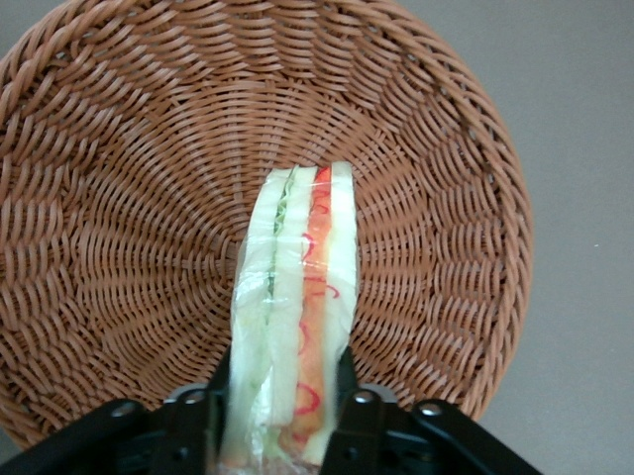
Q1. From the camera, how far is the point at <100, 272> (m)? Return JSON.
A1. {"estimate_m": 0.230}

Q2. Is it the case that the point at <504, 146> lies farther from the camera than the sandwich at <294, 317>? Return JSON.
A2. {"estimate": true}

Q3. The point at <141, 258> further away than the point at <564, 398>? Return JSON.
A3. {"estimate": false}

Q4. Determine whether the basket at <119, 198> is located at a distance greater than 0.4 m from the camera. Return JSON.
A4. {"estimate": false}

